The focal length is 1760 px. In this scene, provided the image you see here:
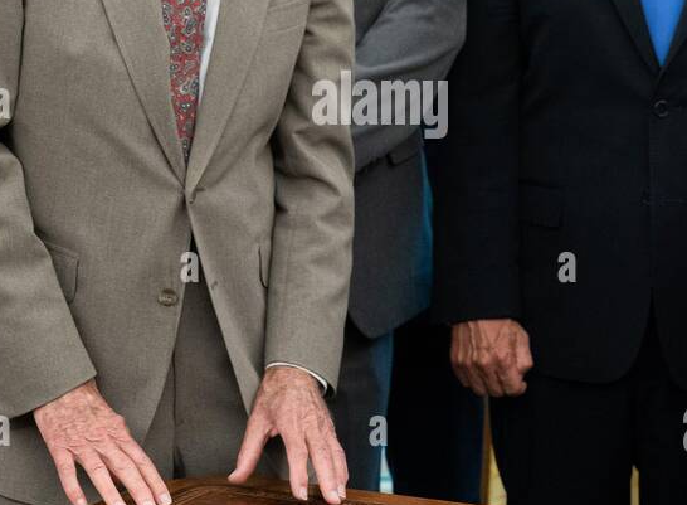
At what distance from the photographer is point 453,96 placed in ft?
10.3

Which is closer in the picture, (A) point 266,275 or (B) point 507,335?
(A) point 266,275

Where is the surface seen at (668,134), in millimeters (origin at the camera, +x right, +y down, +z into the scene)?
(559, -203, 3010)

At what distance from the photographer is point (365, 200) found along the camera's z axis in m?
3.10

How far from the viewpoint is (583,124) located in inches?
121

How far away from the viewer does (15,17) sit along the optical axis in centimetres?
219

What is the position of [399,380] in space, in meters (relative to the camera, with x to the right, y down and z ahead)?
(0.12, 0.26, 3.64)

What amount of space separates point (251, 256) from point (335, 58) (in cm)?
30

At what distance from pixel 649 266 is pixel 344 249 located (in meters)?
0.84

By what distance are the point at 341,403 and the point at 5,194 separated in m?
1.03

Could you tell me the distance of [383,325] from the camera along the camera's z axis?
10.1ft

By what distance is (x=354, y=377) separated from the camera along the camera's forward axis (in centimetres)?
308

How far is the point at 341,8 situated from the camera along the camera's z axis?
2.40 metres

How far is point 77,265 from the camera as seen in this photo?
7.35 ft

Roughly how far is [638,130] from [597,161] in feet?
0.30

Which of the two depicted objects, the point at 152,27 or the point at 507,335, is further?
the point at 507,335

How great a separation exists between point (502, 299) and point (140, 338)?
100 cm

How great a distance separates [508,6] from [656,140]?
0.35m

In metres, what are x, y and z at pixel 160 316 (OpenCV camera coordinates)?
(-0.23, 0.08, 2.26)

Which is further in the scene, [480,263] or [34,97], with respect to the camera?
[480,263]

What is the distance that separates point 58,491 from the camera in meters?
2.21
